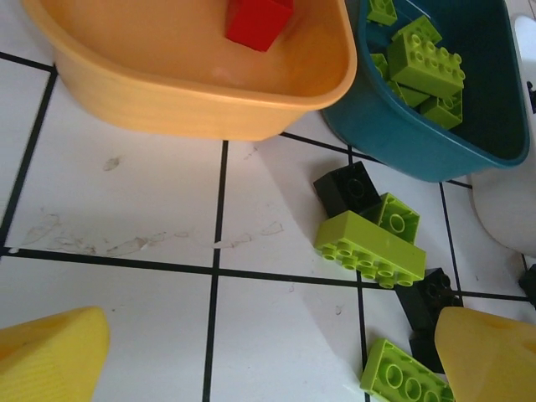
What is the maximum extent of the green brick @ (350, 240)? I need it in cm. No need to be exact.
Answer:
7 cm.
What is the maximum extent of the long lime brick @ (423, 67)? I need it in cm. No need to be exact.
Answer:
7 cm.
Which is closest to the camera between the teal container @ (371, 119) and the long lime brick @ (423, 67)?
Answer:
The teal container.
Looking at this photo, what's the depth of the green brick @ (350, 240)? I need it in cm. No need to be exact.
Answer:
19 cm.
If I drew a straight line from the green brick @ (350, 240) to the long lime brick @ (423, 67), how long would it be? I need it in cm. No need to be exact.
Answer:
16 cm.
